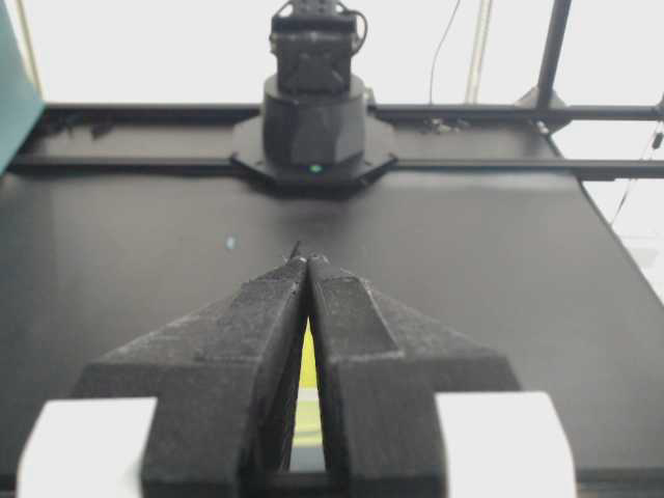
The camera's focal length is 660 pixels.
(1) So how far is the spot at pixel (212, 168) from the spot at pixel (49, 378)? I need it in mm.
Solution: 352 mm.
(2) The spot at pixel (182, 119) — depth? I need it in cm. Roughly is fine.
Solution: 90 cm.
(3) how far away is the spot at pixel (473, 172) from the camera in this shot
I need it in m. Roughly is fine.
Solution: 0.77 m.
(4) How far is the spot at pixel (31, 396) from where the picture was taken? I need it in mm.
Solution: 451 mm.
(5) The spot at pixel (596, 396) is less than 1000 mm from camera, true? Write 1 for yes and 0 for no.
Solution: 1
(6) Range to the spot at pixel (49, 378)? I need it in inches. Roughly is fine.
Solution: 18 in.
